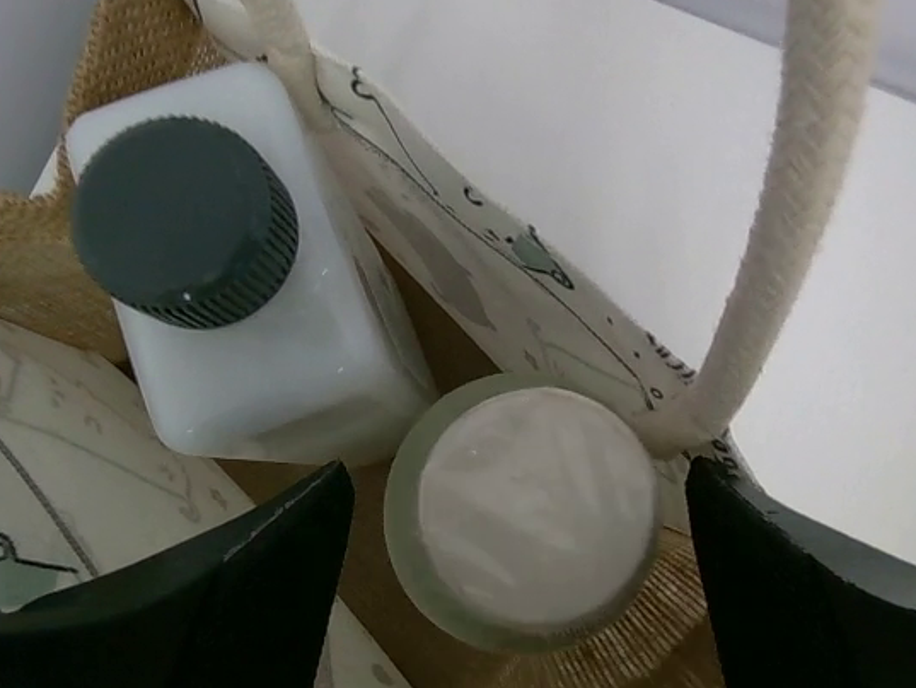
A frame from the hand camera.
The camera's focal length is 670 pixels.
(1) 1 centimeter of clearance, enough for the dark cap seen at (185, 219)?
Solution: no
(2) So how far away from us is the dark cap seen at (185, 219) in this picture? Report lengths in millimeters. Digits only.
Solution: 111
